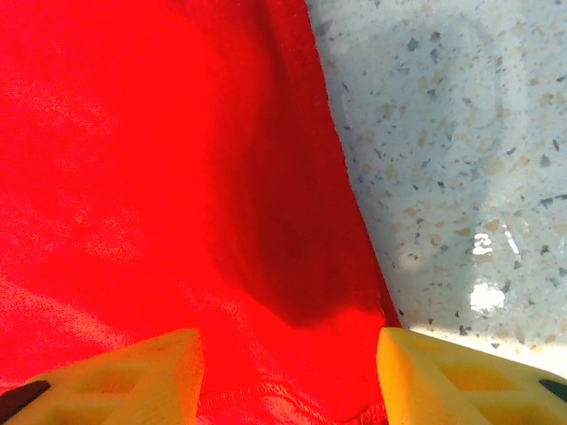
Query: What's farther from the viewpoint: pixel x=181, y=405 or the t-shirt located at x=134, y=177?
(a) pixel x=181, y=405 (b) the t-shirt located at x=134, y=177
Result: (b)
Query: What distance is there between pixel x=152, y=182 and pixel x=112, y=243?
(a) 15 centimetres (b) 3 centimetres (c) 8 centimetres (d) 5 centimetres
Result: (b)
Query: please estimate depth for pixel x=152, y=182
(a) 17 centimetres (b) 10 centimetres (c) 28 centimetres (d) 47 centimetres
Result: (b)
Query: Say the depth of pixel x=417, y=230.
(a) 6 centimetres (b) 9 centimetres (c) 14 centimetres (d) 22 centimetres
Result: (b)
